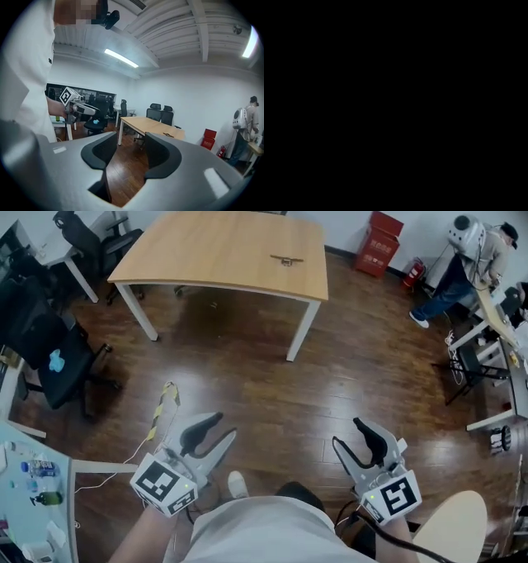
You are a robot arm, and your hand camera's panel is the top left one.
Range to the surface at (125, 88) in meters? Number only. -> 2.91
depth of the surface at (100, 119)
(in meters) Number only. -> 1.31
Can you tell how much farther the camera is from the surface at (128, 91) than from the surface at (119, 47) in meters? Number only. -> 1.74
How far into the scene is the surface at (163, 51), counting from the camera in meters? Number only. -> 1.38
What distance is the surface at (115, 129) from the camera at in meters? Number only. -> 1.79
